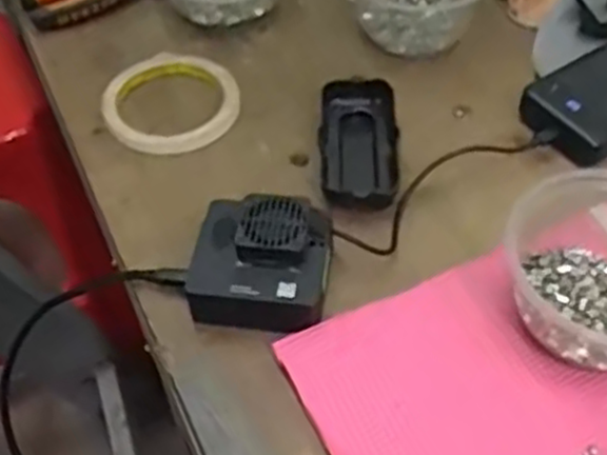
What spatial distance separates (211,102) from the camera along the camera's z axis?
0.575 meters

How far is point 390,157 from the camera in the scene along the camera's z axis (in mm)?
537

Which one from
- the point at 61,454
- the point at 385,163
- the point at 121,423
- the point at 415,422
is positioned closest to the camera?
the point at 415,422

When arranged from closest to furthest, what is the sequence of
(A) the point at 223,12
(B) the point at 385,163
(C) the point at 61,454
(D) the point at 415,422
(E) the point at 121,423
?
1. (D) the point at 415,422
2. (B) the point at 385,163
3. (A) the point at 223,12
4. (E) the point at 121,423
5. (C) the point at 61,454

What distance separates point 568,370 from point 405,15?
0.315 metres

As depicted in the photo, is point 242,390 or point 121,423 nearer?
point 242,390

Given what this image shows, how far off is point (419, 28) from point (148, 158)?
0.233m

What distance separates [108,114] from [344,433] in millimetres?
291

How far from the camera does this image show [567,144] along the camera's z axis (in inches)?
21.23

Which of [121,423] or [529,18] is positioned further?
[121,423]

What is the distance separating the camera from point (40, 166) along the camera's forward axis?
1044 millimetres

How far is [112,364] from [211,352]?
0.646 m

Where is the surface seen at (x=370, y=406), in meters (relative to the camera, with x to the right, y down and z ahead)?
(0.036, 0.096, 0.429)

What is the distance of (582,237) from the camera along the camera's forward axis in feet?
1.647

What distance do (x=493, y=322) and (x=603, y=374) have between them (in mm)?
65

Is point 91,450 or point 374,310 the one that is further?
point 91,450

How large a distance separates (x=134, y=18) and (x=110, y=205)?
18.6 centimetres

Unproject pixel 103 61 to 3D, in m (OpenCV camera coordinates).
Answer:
(-0.167, -0.139, 0.673)

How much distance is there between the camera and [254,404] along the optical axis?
1.433ft

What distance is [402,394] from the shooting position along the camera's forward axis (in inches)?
17.03

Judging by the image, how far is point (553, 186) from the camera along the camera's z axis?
0.442m

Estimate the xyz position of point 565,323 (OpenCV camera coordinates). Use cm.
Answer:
(14.2, 5.2, 43.0)

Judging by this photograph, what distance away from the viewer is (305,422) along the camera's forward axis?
0.427 meters
